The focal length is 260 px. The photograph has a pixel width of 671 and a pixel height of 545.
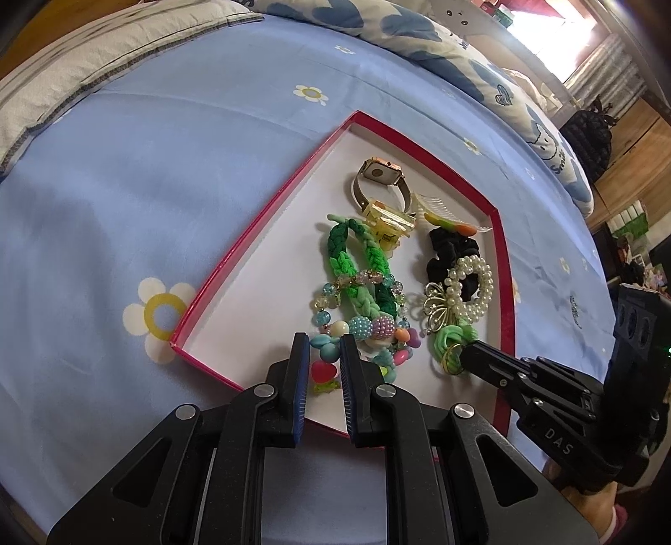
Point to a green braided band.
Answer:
(357,260)

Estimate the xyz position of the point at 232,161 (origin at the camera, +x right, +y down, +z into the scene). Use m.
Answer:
(-0.071, -0.090, 0.180)

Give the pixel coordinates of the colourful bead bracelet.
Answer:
(365, 331)

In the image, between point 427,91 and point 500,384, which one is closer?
point 500,384

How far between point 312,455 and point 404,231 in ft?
0.51

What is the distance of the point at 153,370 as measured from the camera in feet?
0.33

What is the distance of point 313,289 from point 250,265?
0.04 meters

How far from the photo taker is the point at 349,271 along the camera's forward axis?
0.16 meters

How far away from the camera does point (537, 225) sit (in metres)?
0.38

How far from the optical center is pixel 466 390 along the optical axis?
0.16 meters

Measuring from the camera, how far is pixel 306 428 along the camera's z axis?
11.4 centimetres

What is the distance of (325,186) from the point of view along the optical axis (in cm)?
20.1

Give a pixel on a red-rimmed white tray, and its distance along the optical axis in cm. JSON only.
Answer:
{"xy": [268, 218], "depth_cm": 14.5}

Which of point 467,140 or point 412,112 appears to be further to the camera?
point 467,140

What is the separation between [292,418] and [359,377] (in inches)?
1.14

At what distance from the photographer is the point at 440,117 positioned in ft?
1.29

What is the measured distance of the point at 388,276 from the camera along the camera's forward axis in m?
0.16

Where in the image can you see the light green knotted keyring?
[451, 342]

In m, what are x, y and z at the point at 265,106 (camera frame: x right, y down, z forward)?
(-0.062, -0.181, 0.229)

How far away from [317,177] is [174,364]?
6.73 inches

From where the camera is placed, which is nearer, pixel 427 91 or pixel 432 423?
pixel 432 423
